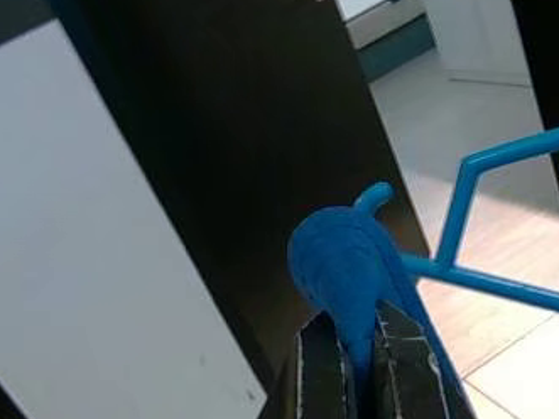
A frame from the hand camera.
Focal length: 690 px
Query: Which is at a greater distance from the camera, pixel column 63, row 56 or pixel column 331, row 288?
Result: pixel column 63, row 56
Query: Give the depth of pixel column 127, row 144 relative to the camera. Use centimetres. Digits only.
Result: 96.2
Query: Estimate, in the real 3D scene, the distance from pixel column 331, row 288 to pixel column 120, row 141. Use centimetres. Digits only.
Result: 89.3
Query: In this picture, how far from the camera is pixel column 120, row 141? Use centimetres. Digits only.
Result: 95.7
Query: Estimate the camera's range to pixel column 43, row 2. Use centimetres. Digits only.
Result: 88.4
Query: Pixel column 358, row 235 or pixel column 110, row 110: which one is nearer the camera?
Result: pixel column 358, row 235
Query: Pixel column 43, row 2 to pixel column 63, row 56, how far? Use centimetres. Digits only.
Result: 6.9
